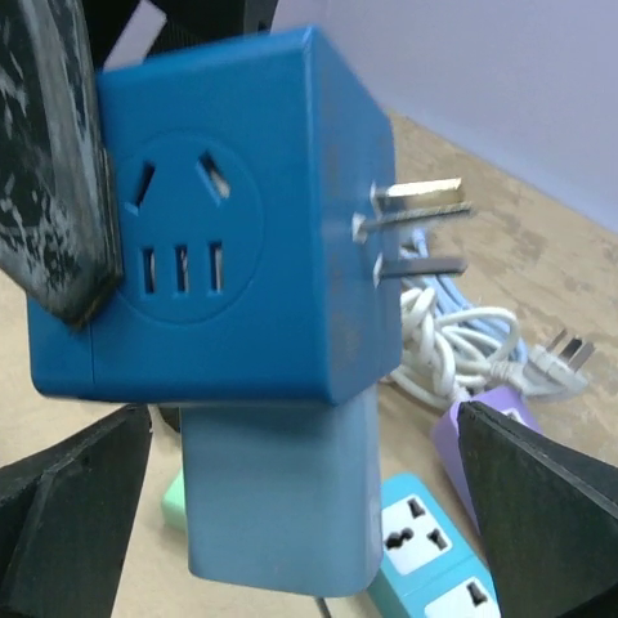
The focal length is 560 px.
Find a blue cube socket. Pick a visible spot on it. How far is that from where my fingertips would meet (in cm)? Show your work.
Where the fingertips would meet: at (304, 416), depth ≈ 14.8 cm
Blue cube socket: at (246, 327), depth ≈ 8.9 cm
Ahead = object depth - fingertip depth = 8.9 - 14.8 = -5.9 cm
Right of the fingertips ≈ -0.8 cm
Down from the fingertips ≈ -2.4 cm
Distance = √(ahead² + right² + down²) = √((-5.9)² + (-0.8)² + (-2.4)²) = 6.4 cm
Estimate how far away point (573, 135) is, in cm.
60.7
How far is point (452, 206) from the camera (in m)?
0.11
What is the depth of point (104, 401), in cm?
10.0
